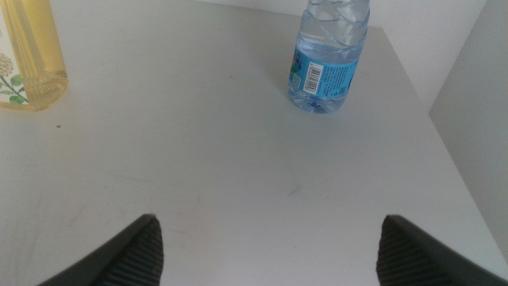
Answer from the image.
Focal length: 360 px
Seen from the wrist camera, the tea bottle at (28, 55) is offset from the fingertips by 8 inches to the left.
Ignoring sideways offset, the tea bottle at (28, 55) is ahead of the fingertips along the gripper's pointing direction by 9 inches.
